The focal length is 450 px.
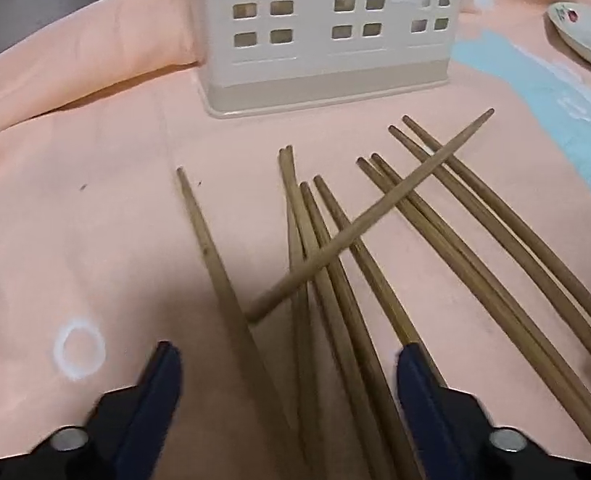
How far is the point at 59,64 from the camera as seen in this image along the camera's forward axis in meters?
0.266

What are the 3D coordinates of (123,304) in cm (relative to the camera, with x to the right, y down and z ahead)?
(-7.5, 2.8, 18.5)

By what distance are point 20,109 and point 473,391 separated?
0.320 m

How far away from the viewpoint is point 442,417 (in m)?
0.084

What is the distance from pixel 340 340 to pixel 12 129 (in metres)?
0.252

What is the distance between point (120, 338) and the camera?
0.174 meters

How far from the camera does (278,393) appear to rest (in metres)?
0.163

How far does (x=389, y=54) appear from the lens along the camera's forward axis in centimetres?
28.6

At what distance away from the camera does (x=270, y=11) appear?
0.237m

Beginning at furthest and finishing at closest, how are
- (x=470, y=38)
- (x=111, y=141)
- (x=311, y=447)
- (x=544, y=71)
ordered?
(x=470, y=38) → (x=544, y=71) → (x=111, y=141) → (x=311, y=447)

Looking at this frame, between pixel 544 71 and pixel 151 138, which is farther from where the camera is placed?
pixel 544 71

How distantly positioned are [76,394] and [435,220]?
18.7cm

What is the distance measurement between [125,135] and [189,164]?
56 mm

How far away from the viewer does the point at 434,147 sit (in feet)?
0.875

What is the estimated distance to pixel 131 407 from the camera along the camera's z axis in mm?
85

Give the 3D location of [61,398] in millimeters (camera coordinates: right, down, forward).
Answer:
(-94, 64, 154)

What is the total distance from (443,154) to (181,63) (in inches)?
8.13

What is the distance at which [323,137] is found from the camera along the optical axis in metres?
0.269

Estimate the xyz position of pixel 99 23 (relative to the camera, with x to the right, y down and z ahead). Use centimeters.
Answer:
(-13.9, -15.4, 27.0)

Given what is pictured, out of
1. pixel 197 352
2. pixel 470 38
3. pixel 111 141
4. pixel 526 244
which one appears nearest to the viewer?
pixel 197 352

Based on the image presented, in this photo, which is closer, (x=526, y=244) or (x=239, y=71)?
(x=526, y=244)

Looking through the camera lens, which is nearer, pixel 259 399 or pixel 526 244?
pixel 259 399
